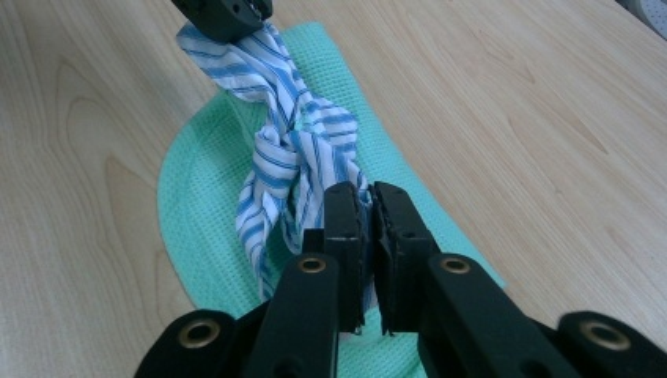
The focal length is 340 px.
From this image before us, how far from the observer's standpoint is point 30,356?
0.127 metres

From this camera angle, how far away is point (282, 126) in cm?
10.9

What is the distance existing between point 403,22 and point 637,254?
0.717 ft

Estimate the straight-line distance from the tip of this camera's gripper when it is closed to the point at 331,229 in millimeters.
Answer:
39

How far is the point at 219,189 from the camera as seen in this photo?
16.8cm

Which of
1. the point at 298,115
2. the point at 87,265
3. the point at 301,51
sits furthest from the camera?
the point at 301,51

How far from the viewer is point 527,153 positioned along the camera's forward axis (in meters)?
0.224

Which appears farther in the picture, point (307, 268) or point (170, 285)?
point (170, 285)

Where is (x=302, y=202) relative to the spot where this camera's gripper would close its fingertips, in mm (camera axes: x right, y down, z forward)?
(-18, -3, -12)

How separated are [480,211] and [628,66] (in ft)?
0.751

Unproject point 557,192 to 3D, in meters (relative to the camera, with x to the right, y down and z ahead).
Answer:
(0.141, 0.003, 0.213)

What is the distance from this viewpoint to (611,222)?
211 mm

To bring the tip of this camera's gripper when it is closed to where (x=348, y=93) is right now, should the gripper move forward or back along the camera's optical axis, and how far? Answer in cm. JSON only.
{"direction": "forward", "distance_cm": 6.7}

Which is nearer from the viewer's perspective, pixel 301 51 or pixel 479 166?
pixel 301 51

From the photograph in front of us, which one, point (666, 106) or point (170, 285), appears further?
point (666, 106)

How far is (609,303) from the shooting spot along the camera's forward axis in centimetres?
18.4

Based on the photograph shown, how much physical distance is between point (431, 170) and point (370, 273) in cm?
13.0

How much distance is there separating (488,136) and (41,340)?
0.823 ft

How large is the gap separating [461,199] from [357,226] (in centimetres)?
14.0

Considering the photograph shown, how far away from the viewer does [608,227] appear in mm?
208

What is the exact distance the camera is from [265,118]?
0.399ft

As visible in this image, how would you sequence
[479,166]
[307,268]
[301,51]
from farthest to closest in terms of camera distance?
[479,166]
[301,51]
[307,268]

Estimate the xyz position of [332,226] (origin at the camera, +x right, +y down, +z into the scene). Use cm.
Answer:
(0.0, 0.8, 7.5)

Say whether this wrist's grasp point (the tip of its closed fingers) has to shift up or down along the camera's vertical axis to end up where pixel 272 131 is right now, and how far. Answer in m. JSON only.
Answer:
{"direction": "up", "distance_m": 0.024}

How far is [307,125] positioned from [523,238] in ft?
0.482

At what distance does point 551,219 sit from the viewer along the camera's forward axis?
203mm

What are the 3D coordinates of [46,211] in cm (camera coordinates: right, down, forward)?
(-12.8, 1.0, 15.1)
